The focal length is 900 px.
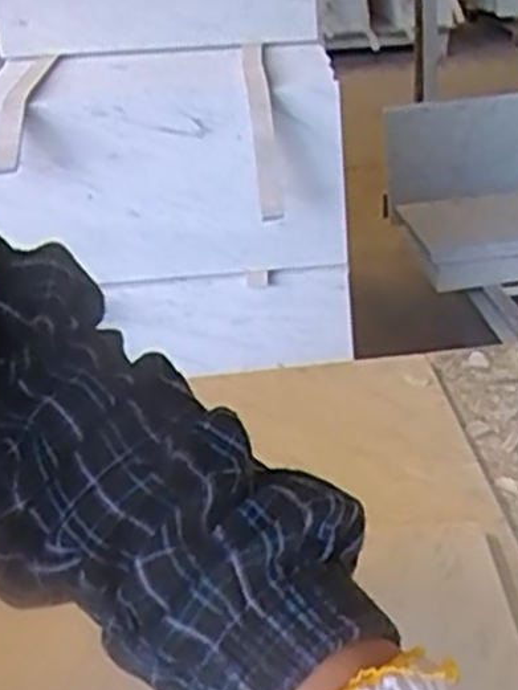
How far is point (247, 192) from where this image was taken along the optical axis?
147.3cm

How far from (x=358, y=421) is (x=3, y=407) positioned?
348 millimetres

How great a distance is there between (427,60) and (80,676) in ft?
7.139

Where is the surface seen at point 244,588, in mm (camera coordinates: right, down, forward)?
(-4, 72, 265)

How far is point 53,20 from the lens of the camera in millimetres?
1636

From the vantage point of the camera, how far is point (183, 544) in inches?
10.87

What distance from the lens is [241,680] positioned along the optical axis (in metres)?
0.257

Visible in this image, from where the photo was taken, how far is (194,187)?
1492 mm

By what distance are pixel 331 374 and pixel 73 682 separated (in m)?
0.306

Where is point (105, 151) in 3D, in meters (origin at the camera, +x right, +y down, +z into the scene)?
(-0.251, -0.317, 1.503)

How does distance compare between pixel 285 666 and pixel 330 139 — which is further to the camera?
pixel 330 139

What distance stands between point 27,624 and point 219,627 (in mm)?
222

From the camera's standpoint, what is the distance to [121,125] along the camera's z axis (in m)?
1.476

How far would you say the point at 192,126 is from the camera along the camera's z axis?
1.468m

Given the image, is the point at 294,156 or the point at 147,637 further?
the point at 294,156

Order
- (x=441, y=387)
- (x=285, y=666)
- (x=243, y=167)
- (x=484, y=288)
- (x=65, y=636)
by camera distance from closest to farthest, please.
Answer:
(x=285, y=666) → (x=65, y=636) → (x=441, y=387) → (x=243, y=167) → (x=484, y=288)

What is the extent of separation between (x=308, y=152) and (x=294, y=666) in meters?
1.333

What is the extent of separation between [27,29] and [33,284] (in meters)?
1.474

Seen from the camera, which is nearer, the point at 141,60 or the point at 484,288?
the point at 141,60

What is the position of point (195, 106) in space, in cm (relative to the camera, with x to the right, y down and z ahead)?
(-10.2, -38.6, 147.9)

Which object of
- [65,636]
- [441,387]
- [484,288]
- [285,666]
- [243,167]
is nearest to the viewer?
[285,666]

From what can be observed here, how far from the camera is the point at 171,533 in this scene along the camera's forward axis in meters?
0.278

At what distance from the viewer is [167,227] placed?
5.011 feet
